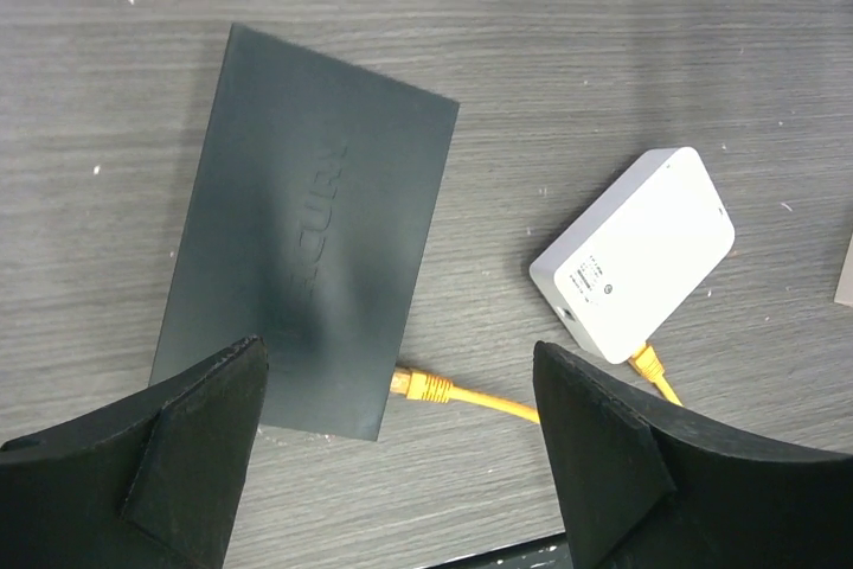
From the end effector fingertips to the orange plug at <417, 384> it is ten centimetres.
Horizontally, the black switch at <309, 249> is offset from the gripper to the left.
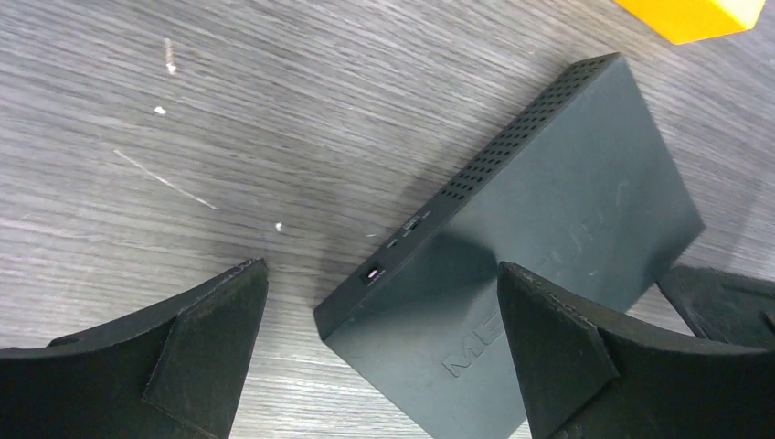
From the end effector fingertips to the switch at <538, 219> it is seven centimetres.
